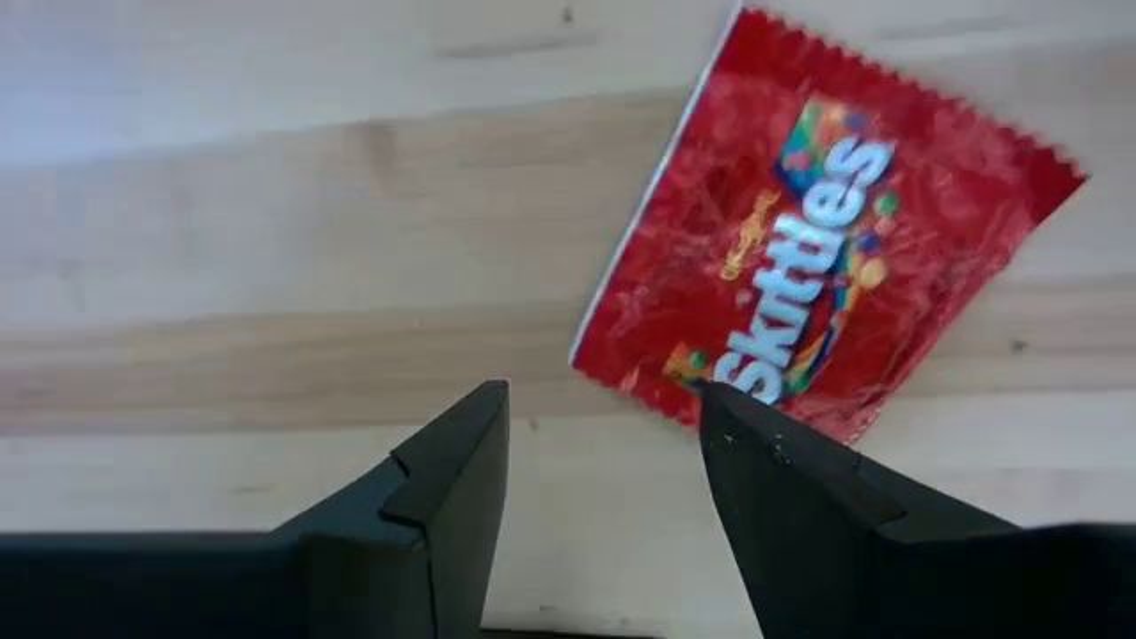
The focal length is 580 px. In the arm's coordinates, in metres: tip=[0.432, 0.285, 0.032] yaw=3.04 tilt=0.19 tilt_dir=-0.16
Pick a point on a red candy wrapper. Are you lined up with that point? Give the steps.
Red candy wrapper: pixel (845, 197)
Spot straight below the gripper: (632, 364)
Offset right in the image ≈ 0.040 m
Offset up in the image ≈ 0.038 m
Image right, in the arm's axes = (cos(yaw), sin(yaw)) = (cos(3.04), sin(3.04)) = (-0.995, 0.101)
Image up, in the arm's axes = (-sin(yaw), cos(yaw)) = (-0.101, -0.995)
Move = offset right × image right + offset up × image up = 0.040 × (-0.995, 0.101) + 0.038 × (-0.101, -0.995) = (-0.044, -0.034) m
Target = tip + move = (0.432, 0.285) + (-0.044, -0.034) = (0.388, 0.251) m
Length of the move = √((-0.044)² + (-0.034)²) = 0.056 m
Lined up (within 0.02 m)? 0.056 ≥ 0.02, so no
